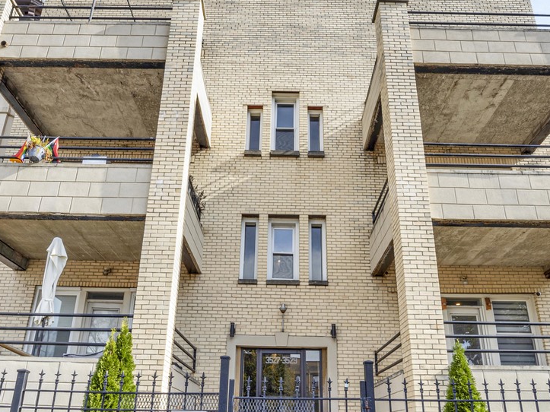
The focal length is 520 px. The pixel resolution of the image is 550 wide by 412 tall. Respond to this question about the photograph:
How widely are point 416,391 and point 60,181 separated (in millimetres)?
7547

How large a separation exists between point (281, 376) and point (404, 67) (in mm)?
7304

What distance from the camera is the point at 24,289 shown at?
12168 millimetres

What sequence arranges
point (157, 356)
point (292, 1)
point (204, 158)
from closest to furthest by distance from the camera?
point (157, 356), point (204, 158), point (292, 1)

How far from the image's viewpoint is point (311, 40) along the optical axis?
15274mm

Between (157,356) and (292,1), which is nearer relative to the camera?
(157,356)

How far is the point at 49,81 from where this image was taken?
11931 millimetres

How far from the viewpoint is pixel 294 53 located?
1507cm

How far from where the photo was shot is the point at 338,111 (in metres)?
14.2

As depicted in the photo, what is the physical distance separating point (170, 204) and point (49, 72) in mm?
4615

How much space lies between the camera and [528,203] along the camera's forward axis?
9.90 meters

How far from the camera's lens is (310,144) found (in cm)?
1404

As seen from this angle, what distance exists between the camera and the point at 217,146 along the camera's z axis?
13609mm

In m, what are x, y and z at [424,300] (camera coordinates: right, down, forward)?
(2.61, 1.65, 8.95)

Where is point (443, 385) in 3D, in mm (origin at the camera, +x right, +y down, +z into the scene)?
(2750, 2947, 8366)

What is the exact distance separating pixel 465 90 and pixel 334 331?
6.31 meters

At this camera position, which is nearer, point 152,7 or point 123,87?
point 123,87

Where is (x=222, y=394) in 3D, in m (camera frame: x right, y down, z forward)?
(-0.49, 1.76, 4.79)

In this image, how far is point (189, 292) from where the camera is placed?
11936 millimetres

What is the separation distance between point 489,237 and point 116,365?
7711 mm

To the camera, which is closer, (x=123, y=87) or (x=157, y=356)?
(x=157, y=356)

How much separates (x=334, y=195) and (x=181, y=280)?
4.31m

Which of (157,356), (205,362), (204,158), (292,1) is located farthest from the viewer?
(292,1)
